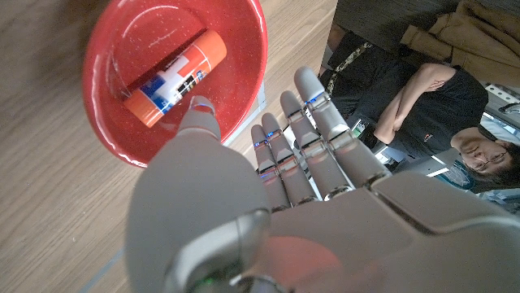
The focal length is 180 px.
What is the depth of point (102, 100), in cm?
11.4
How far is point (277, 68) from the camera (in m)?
0.328
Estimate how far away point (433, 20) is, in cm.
107.2
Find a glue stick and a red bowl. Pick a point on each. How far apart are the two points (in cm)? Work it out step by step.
Glue stick: pixel (175, 77), depth ~ 16.1 cm
Red bowl: pixel (243, 49), depth ~ 19.4 cm
Difference across the image ~ 7.1 cm
Depth difference = 19.4 - 16.1 = 3.3 cm
Total distance = sqrt(difference across the image**2 + depth difference**2) = sqrt(7.1**2 + 3.3**2) = 7.8 cm
